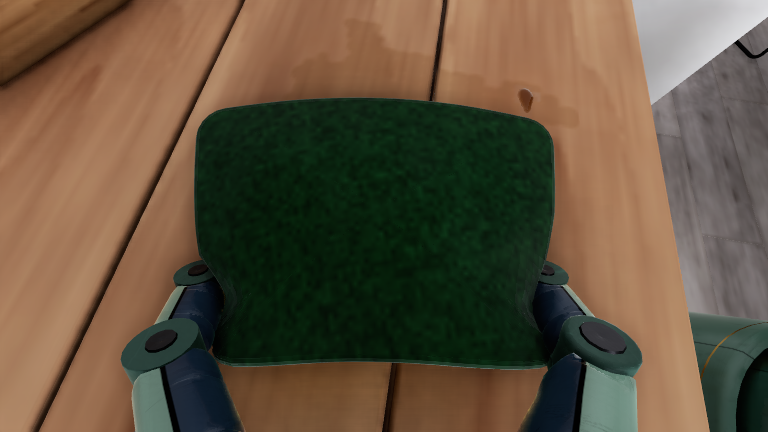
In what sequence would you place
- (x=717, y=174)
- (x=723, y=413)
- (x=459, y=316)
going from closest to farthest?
(x=459, y=316)
(x=723, y=413)
(x=717, y=174)

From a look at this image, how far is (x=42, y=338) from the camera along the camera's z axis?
8.6 cm

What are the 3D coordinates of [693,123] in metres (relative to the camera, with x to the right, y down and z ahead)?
(1.147, -0.343, 1.055)

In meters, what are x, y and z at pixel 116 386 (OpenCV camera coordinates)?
(-0.078, 0.050, 0.083)

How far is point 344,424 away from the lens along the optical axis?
0.082 m

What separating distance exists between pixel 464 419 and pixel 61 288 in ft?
0.433

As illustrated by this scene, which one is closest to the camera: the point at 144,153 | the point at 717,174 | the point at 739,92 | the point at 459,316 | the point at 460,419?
the point at 459,316

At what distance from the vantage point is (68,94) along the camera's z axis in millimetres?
116

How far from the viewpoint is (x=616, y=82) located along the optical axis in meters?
0.127

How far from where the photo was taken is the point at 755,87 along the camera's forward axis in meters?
1.124

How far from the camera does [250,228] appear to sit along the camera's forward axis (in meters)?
0.067

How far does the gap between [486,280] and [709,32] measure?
80.4 cm

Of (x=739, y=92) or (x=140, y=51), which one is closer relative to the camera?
(x=140, y=51)

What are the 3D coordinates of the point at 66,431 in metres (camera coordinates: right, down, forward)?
(-0.088, 0.060, 0.079)

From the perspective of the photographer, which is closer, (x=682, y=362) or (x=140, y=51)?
(x=682, y=362)

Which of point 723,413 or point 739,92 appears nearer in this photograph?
point 723,413

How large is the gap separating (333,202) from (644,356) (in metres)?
0.108

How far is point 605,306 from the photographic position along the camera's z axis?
9.5 centimetres

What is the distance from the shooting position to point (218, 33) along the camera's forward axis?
12.9cm

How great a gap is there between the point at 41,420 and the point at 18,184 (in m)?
0.080

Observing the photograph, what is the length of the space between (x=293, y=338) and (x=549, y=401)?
47 millimetres

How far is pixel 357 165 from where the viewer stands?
0.070 metres

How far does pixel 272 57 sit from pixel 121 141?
0.223ft
